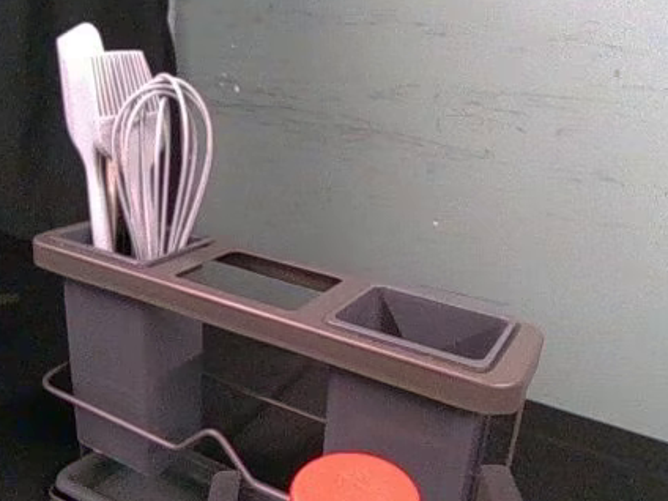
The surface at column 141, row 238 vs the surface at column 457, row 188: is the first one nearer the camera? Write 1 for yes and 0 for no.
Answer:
1
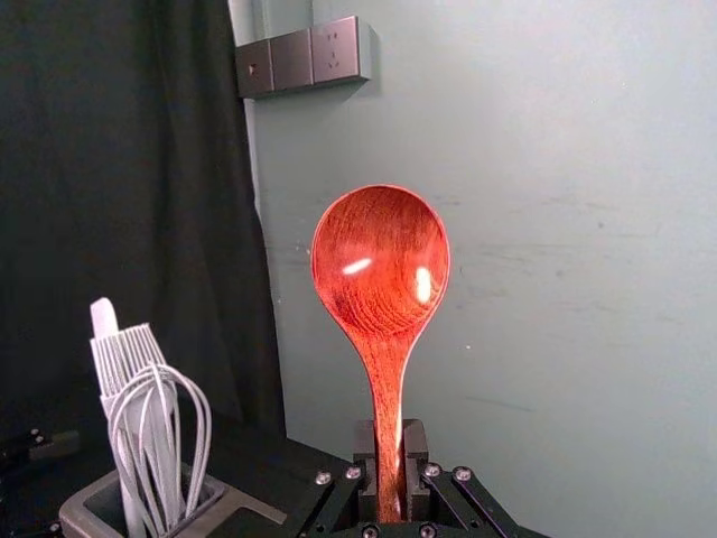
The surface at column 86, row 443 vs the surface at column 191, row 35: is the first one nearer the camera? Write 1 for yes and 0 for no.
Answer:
1
